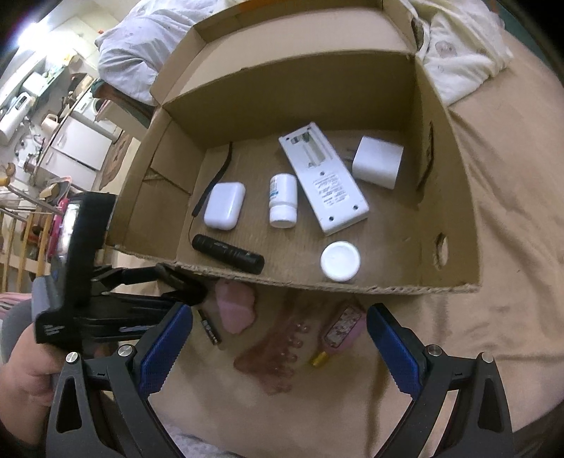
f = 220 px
The cardboard box at 454,197 is how far from the black flashlight at 228,249 (millimeters)? Roughly is fine.
196 millimeters.

Compare the depth of the black flashlight at 228,249 and the cardboard box at 454,197. Which is farther?
The black flashlight.

how far apart the pink toe separator at 273,356 and the surface at 249,341
Give it in millimeters. Roughly is fine.
29 millimeters.

Depth comparison between the surface at 390,337 and the surface at 245,369: which is farther?
The surface at 245,369.

Of the pink toe separator at 273,356 and the surface at 288,237, which is a longer way from the camera?
The surface at 288,237.

The surface at 249,341: more than 430 millimeters from the lens or not? (Y/N)
N.

